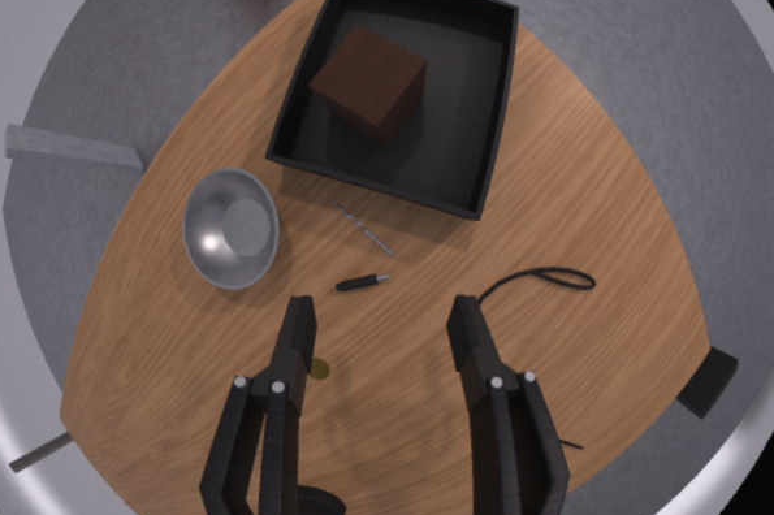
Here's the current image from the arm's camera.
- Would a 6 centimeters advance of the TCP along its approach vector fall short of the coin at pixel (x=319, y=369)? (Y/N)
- N.
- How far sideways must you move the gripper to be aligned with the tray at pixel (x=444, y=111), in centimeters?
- Right by 5.7 centimeters.
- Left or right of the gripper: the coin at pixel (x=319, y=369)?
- Left.
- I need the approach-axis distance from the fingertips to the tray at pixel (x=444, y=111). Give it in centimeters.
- 15.0 centimeters.
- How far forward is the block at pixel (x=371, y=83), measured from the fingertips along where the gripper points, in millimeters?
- 107 millimeters.
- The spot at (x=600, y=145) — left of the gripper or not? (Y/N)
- N.
